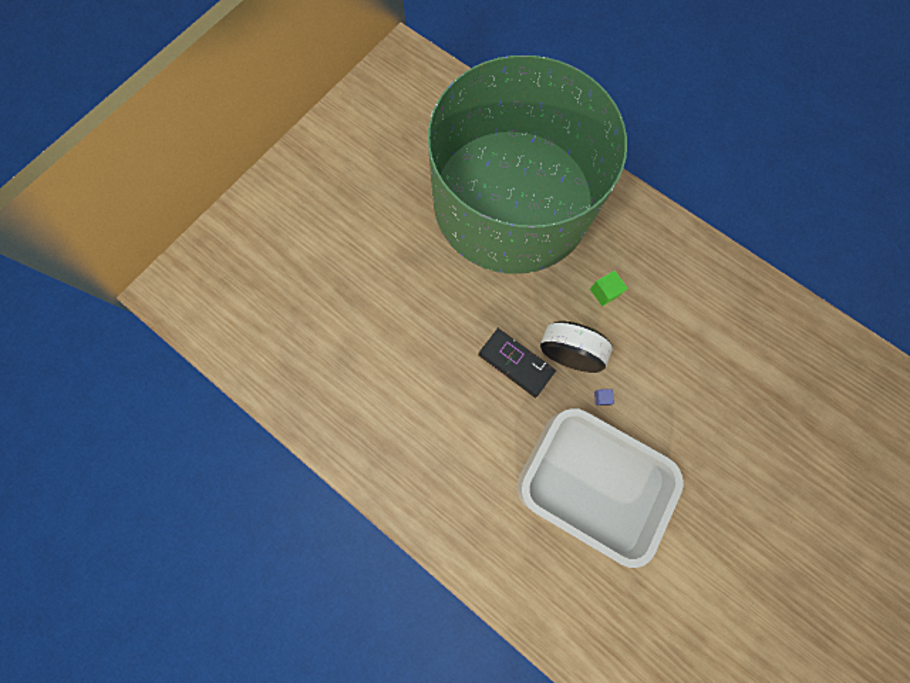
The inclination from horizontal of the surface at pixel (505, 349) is 0 deg.
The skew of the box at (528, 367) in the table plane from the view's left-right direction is 38 deg.
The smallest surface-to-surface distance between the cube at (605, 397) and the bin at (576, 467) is 2.3 centimetres.
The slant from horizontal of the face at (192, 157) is 90 deg.
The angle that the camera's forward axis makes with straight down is 14 deg.
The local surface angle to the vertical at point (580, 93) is 0 deg.
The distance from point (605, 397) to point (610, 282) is 15.5 centimetres.
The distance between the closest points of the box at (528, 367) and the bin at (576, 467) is 3.3 centimetres.
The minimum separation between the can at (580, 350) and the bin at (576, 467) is 5.5 centimetres.
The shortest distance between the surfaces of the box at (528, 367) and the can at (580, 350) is 0.8 centimetres.
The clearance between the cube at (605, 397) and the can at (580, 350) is 2.3 centimetres.
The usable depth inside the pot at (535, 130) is 13.6 centimetres.
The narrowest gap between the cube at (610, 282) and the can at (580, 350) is 6.6 centimetres.
